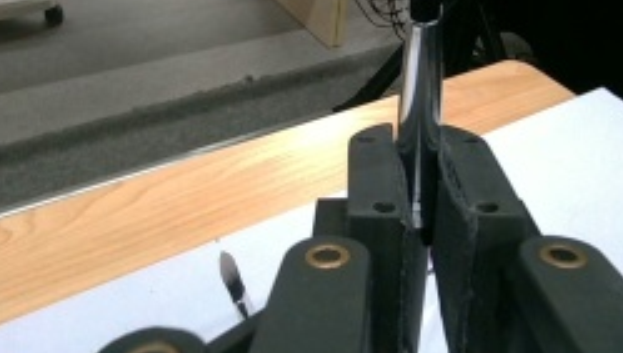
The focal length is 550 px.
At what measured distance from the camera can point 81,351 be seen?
288mm

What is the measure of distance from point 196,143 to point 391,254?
51.38 inches

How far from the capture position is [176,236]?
0.37 meters

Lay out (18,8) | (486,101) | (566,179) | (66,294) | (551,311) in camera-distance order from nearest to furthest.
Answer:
(551,311) → (66,294) → (566,179) → (486,101) → (18,8)

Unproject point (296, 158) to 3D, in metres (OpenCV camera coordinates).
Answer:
(-0.011, -0.014, 0.432)

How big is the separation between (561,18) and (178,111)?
99.3 centimetres

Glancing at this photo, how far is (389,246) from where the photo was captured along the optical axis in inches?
3.12

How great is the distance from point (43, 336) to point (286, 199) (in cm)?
17.2

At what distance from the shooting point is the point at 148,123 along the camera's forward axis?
1390 mm

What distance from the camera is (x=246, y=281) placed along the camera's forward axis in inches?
12.65

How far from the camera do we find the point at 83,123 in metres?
1.37

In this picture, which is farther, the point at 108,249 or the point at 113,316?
the point at 108,249

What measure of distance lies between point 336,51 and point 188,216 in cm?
140.5

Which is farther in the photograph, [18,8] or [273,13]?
[273,13]

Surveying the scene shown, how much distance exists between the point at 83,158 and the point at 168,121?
21.9 centimetres

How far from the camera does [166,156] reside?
131.4cm

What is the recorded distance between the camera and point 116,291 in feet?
1.03

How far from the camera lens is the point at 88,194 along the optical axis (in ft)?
1.28

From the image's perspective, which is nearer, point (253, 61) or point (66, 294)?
point (66, 294)

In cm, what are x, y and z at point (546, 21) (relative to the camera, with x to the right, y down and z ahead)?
(59.4, -39.1, 130.0)

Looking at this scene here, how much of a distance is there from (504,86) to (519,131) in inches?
4.12

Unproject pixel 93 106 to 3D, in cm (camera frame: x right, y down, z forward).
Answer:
(-55.0, -18.0, 142.2)

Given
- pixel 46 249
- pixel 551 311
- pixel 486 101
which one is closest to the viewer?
pixel 551 311
